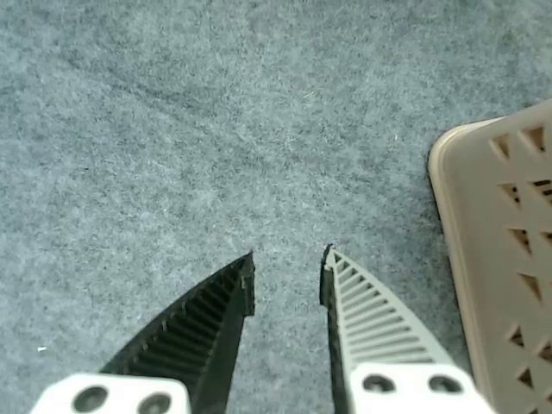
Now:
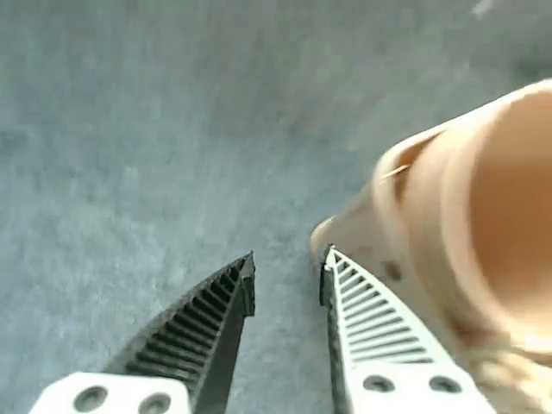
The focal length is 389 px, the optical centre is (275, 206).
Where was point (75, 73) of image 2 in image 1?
out of view
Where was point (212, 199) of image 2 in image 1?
[267, 88]
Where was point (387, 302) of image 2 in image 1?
on the gripper
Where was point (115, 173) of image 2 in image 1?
[114, 25]
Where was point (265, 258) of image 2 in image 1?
[339, 192]
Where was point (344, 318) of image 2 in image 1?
on the gripper
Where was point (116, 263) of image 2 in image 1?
[109, 171]
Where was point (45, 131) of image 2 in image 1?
out of view
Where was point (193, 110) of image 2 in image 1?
out of view
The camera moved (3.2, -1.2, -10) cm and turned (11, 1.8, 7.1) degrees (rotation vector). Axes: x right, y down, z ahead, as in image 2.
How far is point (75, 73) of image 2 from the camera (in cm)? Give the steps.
In image 1: out of view, so can't triangulate
Depth ≈ 29.3 cm
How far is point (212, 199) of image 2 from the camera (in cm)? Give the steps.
In image 1: (267, 88)
Lens distortion: small
With the camera's turn undone = (267, 88) rotated by (-11, -1.8, -7.1) degrees = (246, 168)
Shift in x = 246 − 212 = 34 px
Pixels from centre = 246 − 275 = -29 px
Depth = (focal length × move right − pixels from centre × move ahead) / shift = (389 × 3.2 − (-29) × (-10)) / 34 = (1244.8 − 290) / 34 = 954.8 / 34 = 28.1 cm
